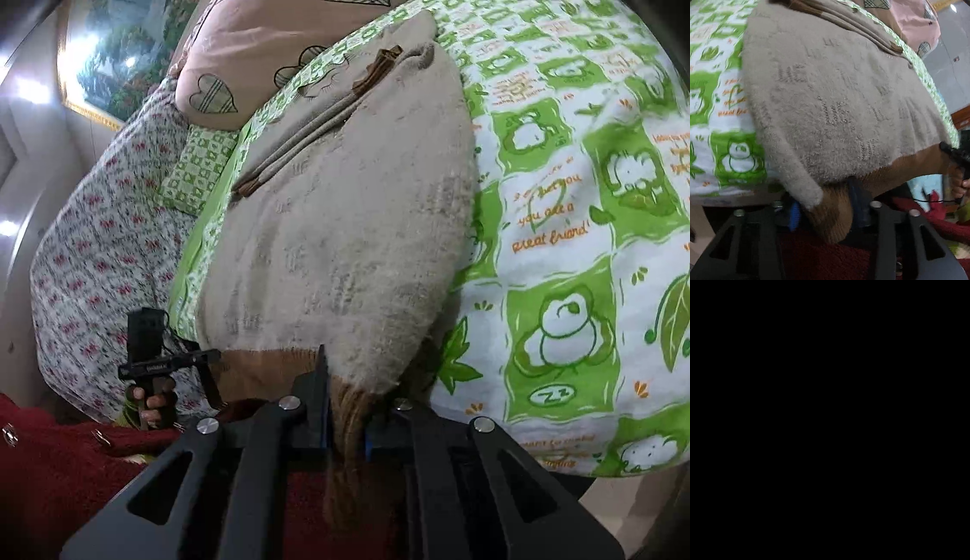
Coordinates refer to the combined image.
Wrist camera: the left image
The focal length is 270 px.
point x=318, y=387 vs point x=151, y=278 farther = point x=151, y=278
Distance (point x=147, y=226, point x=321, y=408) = 91.0 cm
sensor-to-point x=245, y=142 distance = 66.5 cm
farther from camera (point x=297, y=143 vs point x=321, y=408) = point x=297, y=143
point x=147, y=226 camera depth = 68.7 cm
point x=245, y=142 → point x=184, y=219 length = 35.6 cm
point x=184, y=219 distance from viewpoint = 80.0 cm
